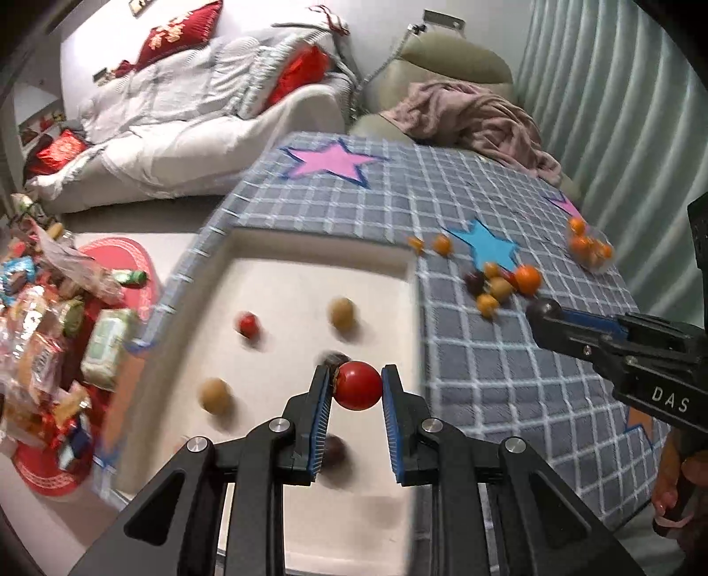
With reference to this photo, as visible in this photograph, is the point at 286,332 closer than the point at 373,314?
Yes

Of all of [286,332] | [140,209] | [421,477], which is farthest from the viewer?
[140,209]

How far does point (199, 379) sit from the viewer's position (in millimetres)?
197

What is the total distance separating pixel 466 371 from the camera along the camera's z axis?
230mm

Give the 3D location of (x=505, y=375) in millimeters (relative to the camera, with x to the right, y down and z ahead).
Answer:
(143, 69, 230)

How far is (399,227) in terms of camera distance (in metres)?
0.353

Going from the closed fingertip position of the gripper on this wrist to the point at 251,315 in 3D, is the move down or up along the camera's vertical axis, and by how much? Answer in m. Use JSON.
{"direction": "up", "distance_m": 0.024}

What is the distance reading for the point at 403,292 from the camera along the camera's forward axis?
279 millimetres

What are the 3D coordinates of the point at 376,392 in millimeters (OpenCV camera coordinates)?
(8, 37, 111)

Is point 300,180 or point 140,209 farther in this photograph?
point 140,209

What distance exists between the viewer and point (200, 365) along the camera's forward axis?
8.09 inches

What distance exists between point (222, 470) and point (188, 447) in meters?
0.012

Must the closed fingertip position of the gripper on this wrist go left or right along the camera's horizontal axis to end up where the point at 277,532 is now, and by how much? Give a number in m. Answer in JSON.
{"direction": "left", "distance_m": 0.017}

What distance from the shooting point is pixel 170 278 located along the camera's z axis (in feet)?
0.839

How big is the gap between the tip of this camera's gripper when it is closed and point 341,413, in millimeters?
83

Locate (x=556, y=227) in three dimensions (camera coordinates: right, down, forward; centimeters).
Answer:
(40.7, -15.6, 43.4)

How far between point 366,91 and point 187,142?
0.955 meters

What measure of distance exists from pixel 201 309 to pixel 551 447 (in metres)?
0.362

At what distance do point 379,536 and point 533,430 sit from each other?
16.4 centimetres

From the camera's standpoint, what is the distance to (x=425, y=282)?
0.964 feet

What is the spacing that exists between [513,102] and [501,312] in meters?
1.532

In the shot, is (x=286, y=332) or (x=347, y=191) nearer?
(x=286, y=332)

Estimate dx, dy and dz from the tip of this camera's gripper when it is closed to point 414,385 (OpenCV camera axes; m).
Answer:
(0.044, 0.028, 0.068)

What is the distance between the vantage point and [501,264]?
330 millimetres

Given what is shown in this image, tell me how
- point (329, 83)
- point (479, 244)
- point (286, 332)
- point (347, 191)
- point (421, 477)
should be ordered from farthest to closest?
point (329, 83) → point (347, 191) → point (479, 244) → point (286, 332) → point (421, 477)

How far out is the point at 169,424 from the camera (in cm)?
16.8

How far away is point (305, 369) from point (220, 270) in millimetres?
145
